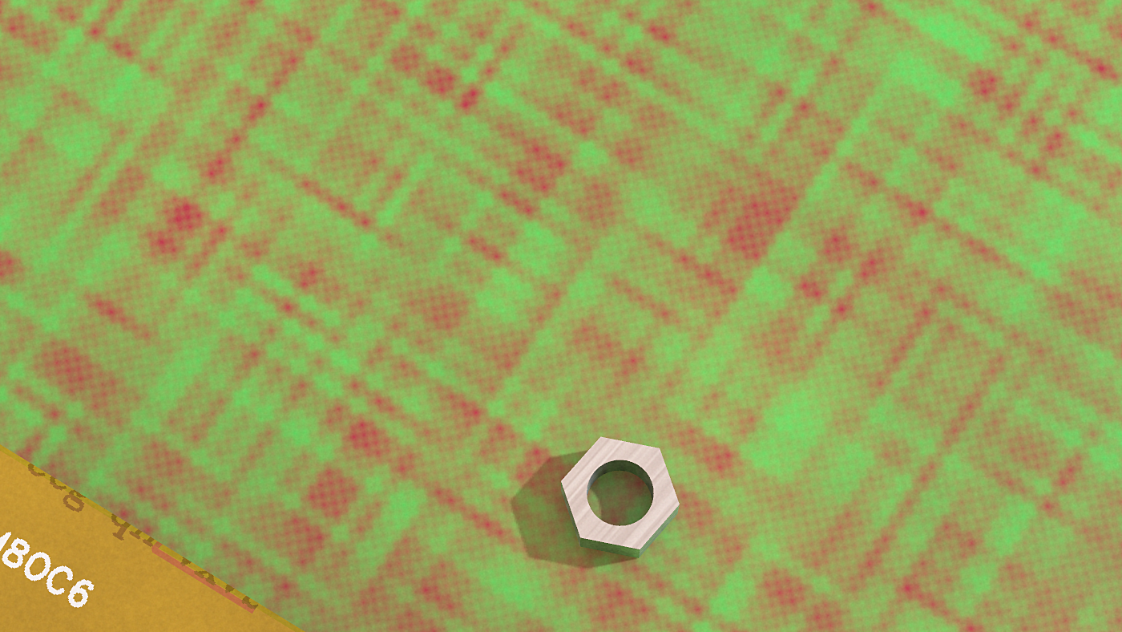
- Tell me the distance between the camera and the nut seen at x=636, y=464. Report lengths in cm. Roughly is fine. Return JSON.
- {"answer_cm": 42}
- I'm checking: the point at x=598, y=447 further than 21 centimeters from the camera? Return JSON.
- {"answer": true}
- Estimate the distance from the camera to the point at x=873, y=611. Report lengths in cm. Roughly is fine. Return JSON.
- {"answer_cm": 43}
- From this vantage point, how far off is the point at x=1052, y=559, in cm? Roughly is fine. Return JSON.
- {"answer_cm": 43}
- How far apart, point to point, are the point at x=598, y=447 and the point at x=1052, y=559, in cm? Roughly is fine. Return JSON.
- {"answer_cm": 7}
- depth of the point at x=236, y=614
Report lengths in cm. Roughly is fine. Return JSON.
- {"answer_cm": 39}
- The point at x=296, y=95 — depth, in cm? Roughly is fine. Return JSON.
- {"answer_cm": 45}
